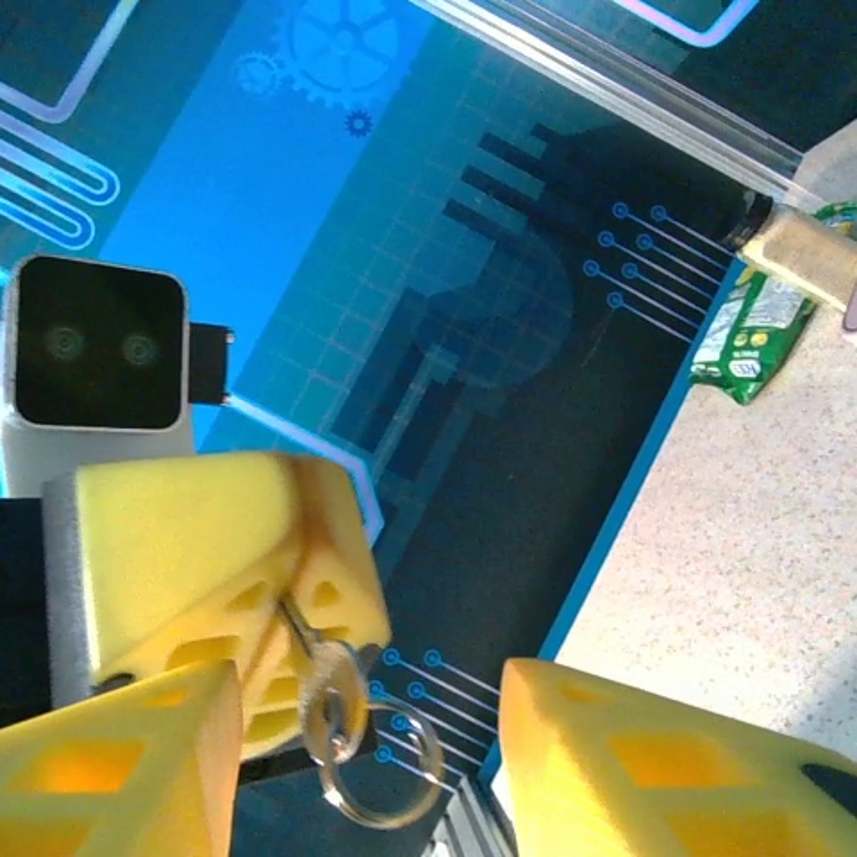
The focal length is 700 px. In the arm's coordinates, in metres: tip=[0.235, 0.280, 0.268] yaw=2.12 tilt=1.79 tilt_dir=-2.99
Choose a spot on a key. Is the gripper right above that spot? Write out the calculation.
Key: at (334, 679)
Spot straight below the gripper: (370, 695)
Gap right in the image ≈ -0.009 m
Gap up in the image ≈ 0.025 m
Image right, in the arm's axes = (cos(yaw), sin(yaw)) = (cos(2.12), sin(2.12)) = (-0.522, 0.853)
Image up, in the arm's axes = (-sin(yaw), cos(yaw)) = (-0.853, -0.522)
Move = gap right × image right + gap up × image up = -0.009 × (-0.522, 0.853) + 0.025 × (-0.853, -0.522) = (-0.017, -0.021) m
Target = tip + move = (0.235, 0.280) + (-0.017, -0.021) = (0.218, 0.259) m
Distance to move = √((-0.017)² + (-0.021)²) = 0.027 m
Lined up (within 0.02 m)? 0.027 ≥ 0.02, so no
